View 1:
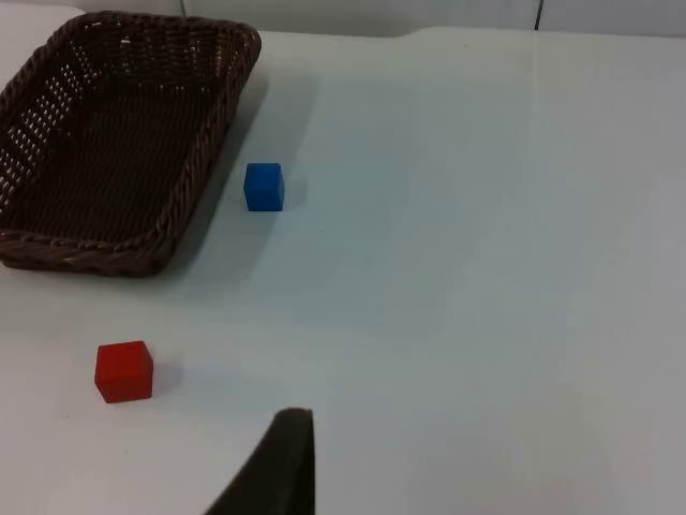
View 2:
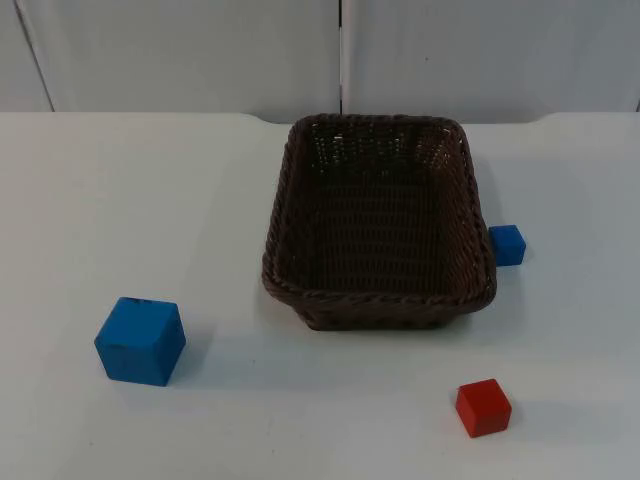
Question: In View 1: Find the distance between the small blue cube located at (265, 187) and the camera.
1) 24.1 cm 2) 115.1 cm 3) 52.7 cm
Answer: 3)

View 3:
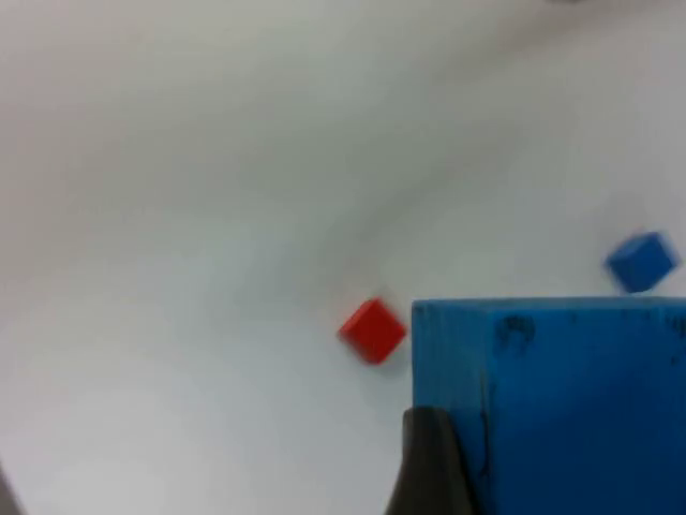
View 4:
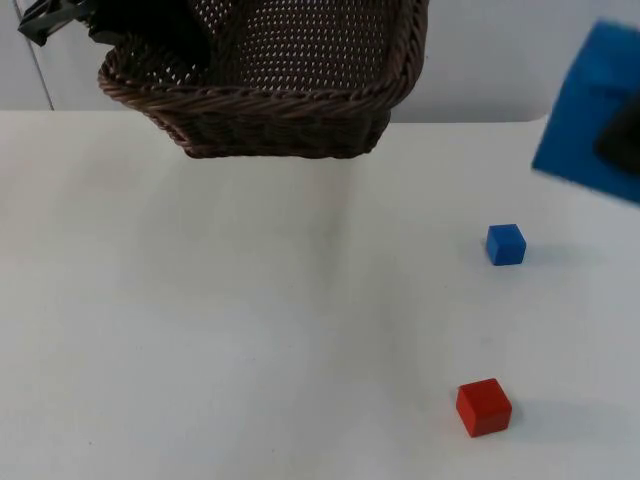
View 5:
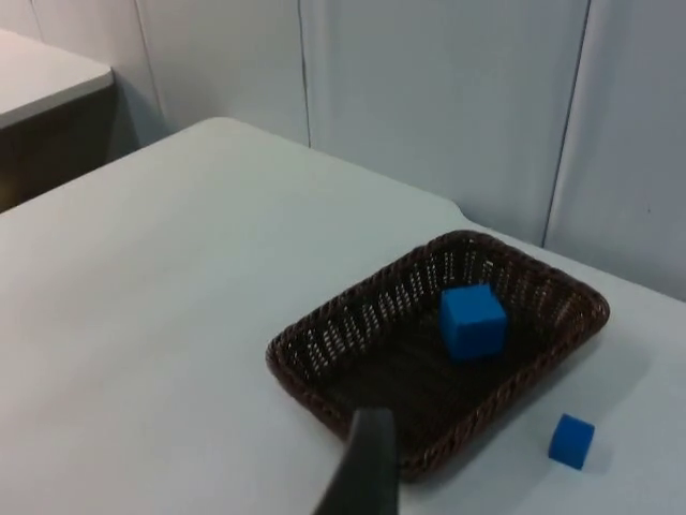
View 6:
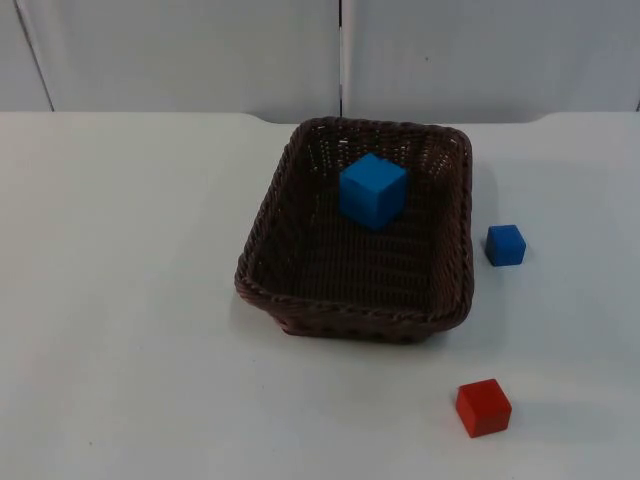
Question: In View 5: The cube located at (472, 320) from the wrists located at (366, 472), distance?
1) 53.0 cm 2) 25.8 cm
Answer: 1)

